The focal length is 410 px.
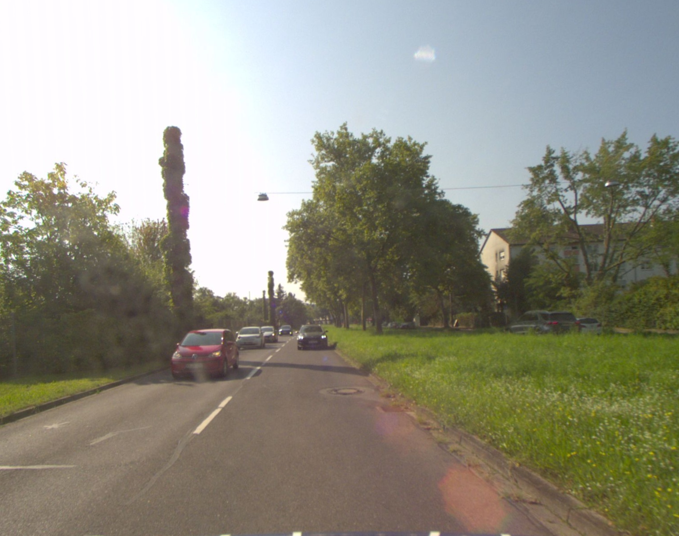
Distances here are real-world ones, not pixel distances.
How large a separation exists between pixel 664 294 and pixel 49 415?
37756 millimetres

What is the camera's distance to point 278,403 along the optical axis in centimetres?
813

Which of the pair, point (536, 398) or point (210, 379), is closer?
point (536, 398)

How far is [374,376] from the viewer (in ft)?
36.7

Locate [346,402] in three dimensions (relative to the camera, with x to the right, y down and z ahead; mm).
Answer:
(119, 2921, 8576)

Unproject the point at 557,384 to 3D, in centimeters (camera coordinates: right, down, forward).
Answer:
(327, 180, 637)

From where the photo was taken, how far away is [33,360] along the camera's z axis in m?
12.0

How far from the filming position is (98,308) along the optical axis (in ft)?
48.5

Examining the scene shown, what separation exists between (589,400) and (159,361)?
15.9 m

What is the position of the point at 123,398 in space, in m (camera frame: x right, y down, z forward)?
(-5.29, 3.14, 9.08)

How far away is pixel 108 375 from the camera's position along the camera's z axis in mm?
12598

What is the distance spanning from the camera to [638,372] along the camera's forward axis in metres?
8.05

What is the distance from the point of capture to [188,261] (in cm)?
1988

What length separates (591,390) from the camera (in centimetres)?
674

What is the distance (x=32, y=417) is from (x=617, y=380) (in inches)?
400

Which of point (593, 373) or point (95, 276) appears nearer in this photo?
point (593, 373)

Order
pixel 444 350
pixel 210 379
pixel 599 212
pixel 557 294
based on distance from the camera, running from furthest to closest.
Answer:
1. pixel 557 294
2. pixel 599 212
3. pixel 444 350
4. pixel 210 379

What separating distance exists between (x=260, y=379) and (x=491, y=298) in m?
65.2

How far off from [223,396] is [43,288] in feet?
37.1

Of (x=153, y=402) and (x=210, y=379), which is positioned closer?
(x=153, y=402)

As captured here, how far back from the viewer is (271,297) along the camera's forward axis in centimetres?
7237

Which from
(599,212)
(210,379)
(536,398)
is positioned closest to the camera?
(536,398)

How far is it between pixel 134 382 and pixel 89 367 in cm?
346
